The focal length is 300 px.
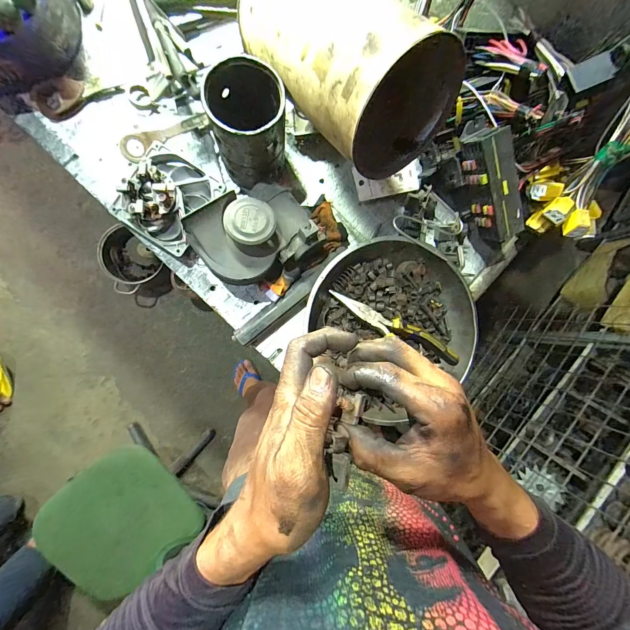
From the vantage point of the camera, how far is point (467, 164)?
39.4cm

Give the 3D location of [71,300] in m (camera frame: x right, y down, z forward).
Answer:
(-0.986, -0.062, 1.231)

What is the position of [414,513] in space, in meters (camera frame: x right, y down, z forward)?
(0.101, 0.198, 0.304)

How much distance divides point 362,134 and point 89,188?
40.1 cm

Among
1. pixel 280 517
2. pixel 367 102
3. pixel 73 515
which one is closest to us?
pixel 280 517

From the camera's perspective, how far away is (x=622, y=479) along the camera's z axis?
0.73 m

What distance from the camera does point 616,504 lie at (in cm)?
70.4

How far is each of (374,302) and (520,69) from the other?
0.33m

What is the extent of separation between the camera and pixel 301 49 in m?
0.28

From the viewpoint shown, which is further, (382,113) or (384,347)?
(382,113)

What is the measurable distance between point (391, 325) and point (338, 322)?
7.4 cm

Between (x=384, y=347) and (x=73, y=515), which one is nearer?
(x=384, y=347)

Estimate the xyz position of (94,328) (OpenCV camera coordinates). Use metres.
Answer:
(-0.893, 0.055, 1.232)

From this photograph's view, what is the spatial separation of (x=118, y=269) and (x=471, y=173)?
1263 millimetres

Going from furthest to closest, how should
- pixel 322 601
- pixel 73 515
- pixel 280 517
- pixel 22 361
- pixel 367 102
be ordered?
1. pixel 22 361
2. pixel 73 515
3. pixel 367 102
4. pixel 322 601
5. pixel 280 517

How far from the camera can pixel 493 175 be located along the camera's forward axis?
38.0cm

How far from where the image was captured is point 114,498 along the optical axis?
0.93 metres

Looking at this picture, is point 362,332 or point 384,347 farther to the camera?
point 362,332

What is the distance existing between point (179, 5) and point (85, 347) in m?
1.25

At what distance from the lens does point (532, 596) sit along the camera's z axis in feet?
0.86

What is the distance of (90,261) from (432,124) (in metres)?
1.43

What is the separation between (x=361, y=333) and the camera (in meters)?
0.45

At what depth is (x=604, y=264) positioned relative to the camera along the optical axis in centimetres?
127.3
